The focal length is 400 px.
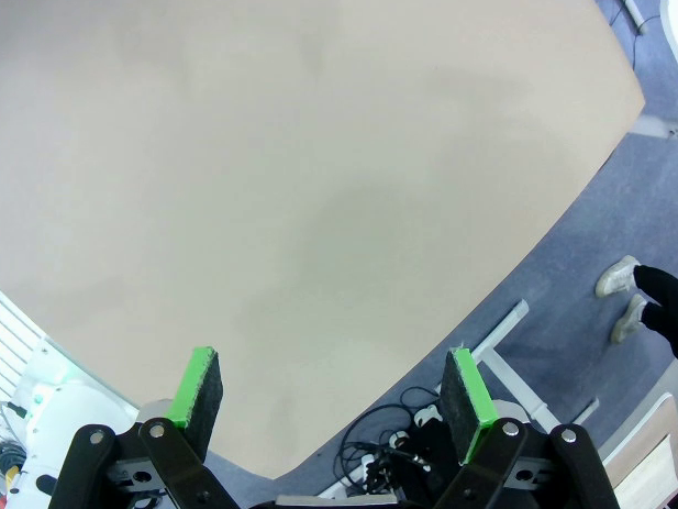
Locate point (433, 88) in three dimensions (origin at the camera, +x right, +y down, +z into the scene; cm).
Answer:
(7.4, -13.1, 29.1)

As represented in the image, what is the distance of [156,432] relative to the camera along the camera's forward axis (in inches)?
3.31

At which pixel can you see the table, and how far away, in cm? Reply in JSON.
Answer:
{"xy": [258, 178], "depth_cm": 28.9}

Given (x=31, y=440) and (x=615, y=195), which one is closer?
(x=31, y=440)

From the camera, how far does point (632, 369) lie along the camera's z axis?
180.9 centimetres

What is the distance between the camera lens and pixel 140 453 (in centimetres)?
8.3

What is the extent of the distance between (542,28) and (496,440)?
354 millimetres

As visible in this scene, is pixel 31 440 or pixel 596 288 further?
pixel 596 288

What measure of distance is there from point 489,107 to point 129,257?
31.8 cm

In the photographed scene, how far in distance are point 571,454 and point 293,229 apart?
0.255 metres

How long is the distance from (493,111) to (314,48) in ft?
0.513

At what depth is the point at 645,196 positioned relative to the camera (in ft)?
4.678

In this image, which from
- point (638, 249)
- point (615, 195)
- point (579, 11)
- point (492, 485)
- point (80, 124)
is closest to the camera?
point (492, 485)

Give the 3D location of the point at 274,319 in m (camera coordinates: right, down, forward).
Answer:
(-0.054, 0.054, 0.326)

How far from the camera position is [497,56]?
0.956 feet

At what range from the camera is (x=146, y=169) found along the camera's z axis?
0.881 feet

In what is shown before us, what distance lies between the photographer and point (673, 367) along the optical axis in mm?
1941

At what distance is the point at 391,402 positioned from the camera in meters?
1.481
